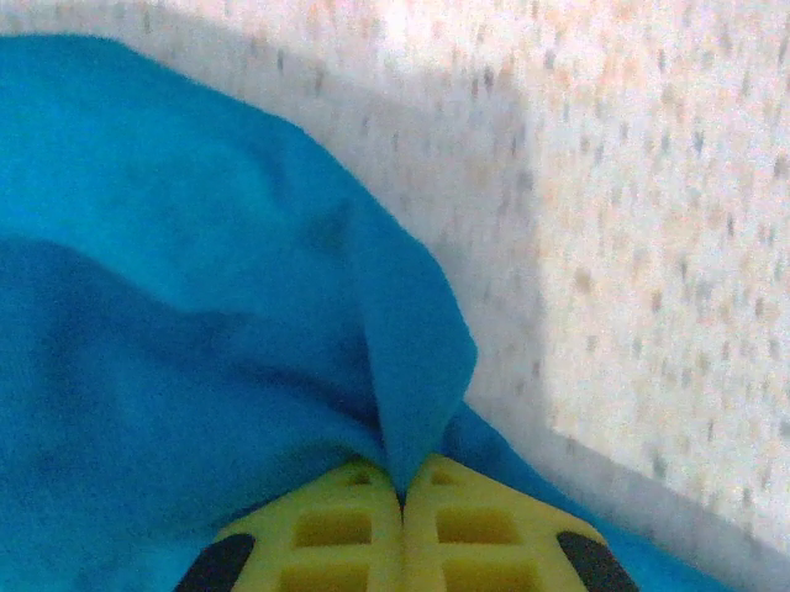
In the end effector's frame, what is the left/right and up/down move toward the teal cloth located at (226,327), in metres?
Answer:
left: 0.035 metres; up: 0.026 metres
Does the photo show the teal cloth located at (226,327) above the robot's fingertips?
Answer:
yes
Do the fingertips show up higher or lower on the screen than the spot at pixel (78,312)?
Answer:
lower
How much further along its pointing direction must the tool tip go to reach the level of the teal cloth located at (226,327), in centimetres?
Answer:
roughly 1.4 centimetres
